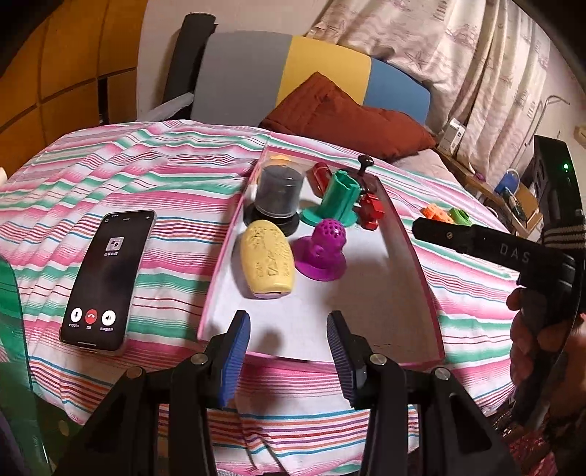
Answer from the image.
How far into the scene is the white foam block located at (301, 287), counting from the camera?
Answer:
I don't see a white foam block.
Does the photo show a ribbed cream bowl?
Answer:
no
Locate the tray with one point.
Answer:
(414, 256)
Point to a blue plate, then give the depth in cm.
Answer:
This image doesn't seem to have a blue plate in it.
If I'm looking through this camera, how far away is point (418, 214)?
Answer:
36.8cm
